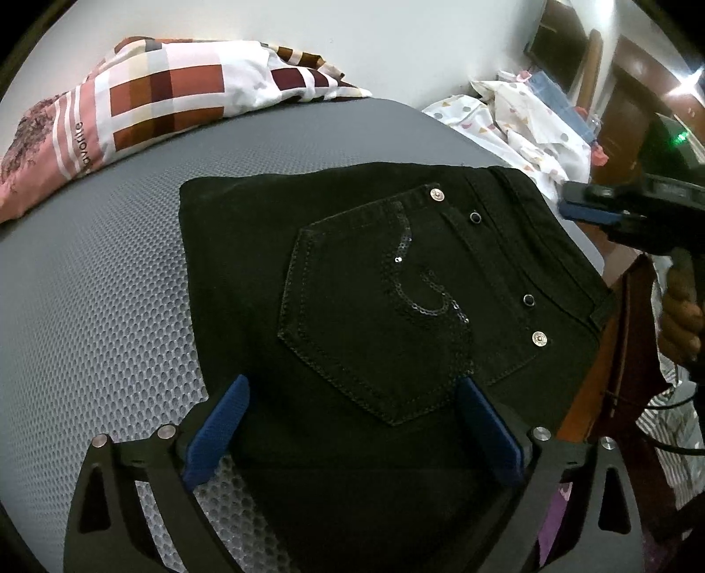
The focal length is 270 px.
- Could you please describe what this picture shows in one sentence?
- A close-up view from a gripper shows a black denim-like garment with a stitched pocket on a grey textured surface, with patterned cloths behind it and another gripper-like device at the right.
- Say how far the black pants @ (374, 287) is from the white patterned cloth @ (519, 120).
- Around 33.2 in.
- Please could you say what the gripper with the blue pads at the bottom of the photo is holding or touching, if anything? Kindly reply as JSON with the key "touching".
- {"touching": "black fabric"}
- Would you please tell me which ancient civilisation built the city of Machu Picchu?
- Machu Picchu was built by the Inca civilisation.
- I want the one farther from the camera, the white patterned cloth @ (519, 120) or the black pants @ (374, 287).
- Probably the white patterned cloth.
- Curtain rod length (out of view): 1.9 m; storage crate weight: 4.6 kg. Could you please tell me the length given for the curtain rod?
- 1.9 m
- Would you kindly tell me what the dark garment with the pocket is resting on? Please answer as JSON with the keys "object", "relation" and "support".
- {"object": "black garment", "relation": "on", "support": "grey textured surface"}
